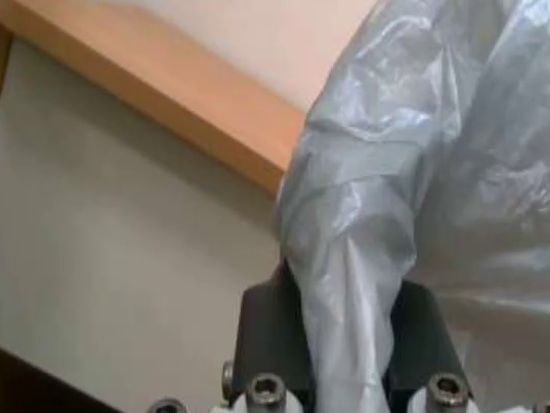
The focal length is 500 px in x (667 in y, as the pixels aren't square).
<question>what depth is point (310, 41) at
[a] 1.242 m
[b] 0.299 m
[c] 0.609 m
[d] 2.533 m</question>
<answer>c</answer>
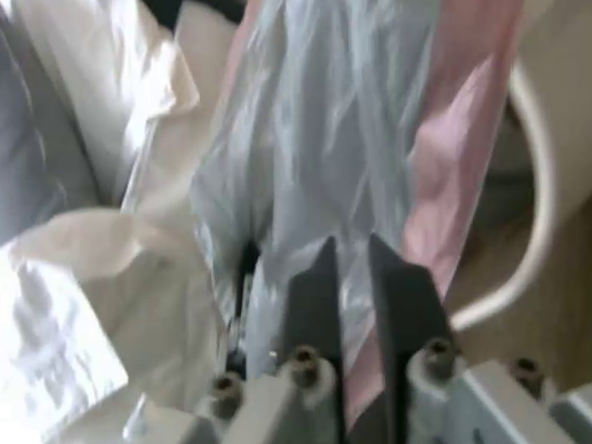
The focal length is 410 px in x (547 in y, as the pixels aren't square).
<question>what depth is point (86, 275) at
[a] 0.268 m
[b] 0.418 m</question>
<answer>b</answer>
